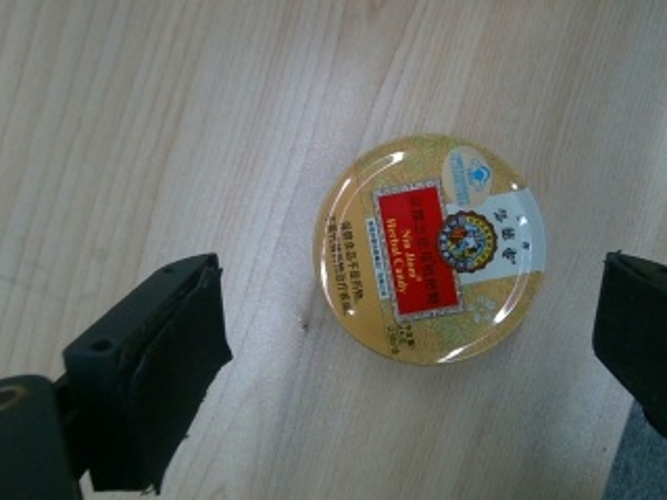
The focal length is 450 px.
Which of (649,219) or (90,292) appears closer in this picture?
(649,219)

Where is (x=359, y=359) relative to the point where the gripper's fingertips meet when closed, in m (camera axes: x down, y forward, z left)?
(0.032, 0.049, 0.007)

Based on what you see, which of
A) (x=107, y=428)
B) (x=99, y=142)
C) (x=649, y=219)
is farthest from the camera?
(x=99, y=142)

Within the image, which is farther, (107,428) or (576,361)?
(576,361)

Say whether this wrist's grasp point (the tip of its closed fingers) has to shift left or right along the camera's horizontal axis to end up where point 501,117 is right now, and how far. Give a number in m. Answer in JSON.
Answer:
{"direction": "right", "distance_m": 0.043}

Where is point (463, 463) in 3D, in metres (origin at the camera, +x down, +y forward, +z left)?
(0.076, 0.157, -0.046)

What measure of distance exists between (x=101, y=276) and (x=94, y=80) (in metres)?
0.07

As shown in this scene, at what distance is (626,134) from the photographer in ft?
0.49

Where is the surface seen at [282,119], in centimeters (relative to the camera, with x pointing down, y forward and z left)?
(-4.7, 16.6, 1.8)

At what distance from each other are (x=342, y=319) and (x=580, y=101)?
0.11 metres

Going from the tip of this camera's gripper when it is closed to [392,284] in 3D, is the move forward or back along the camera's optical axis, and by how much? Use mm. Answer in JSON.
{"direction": "forward", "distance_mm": 21}

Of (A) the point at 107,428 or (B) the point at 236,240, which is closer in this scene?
(A) the point at 107,428

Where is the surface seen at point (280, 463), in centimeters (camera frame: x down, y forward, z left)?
(7.8, 16.6, 1.9)

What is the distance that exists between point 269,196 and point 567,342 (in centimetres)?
11.8

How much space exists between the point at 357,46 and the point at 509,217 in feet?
0.27

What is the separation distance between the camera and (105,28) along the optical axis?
0.17m

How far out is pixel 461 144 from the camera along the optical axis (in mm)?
133

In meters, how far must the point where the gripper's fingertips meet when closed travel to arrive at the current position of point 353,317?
0.03

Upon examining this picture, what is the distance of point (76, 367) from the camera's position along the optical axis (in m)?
0.06

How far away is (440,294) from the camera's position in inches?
5.22

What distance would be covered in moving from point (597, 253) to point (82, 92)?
197 millimetres

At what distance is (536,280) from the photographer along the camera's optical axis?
13.0cm

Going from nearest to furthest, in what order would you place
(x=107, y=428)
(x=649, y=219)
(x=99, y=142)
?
(x=107, y=428)
(x=649, y=219)
(x=99, y=142)

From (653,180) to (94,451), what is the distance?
175 millimetres

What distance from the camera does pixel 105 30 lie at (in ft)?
0.57

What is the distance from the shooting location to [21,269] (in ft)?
0.58

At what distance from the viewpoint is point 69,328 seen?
0.576 feet
